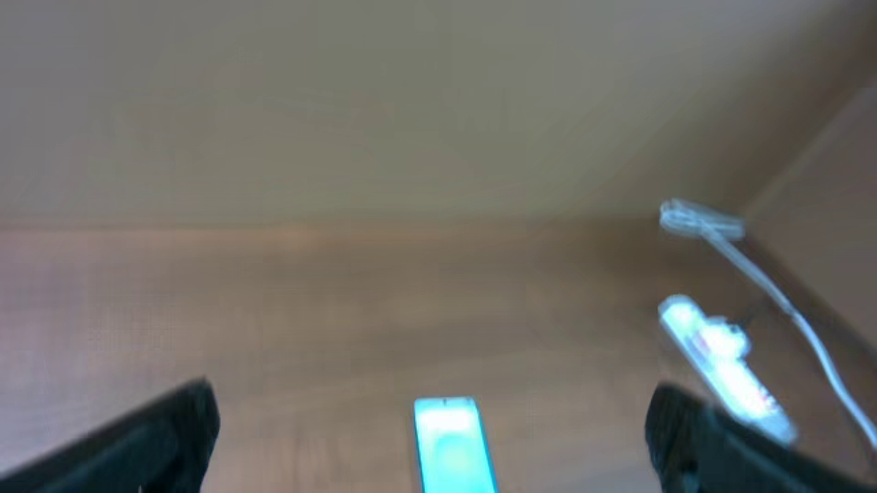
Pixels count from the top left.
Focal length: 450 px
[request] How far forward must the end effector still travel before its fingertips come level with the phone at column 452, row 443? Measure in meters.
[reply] It's 0.231 m.
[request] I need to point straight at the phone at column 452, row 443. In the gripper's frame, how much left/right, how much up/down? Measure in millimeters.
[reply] Move the gripper 13 mm right and 285 mm down.
